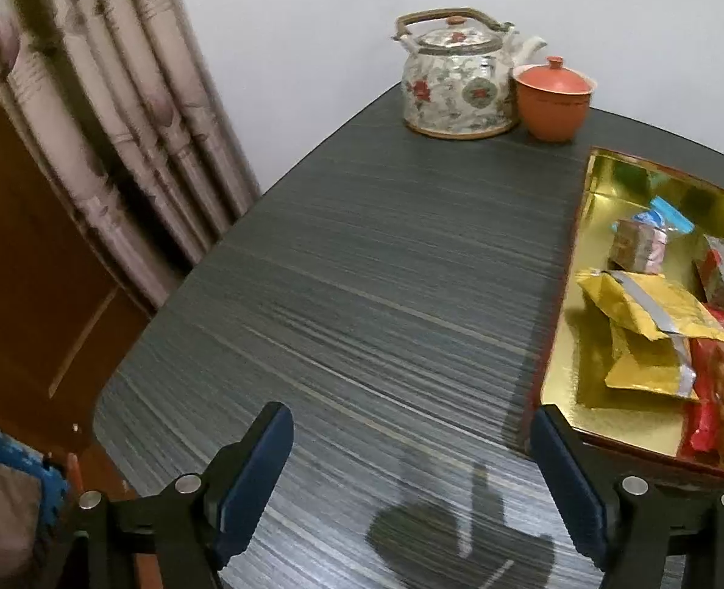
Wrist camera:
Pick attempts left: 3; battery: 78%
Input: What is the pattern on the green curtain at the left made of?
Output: The curtain isn't green; it's pinkish-beige.
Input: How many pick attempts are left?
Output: 3 attempts
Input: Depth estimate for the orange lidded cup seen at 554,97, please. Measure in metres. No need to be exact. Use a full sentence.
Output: Along the camera's viewing axis, the orange lidded cup seen at 554,97 is 0.29 m out.
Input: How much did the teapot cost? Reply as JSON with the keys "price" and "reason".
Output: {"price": null, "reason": "can't tell from a photo"}
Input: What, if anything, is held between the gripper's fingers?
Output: Nothing; the gripper is empty.
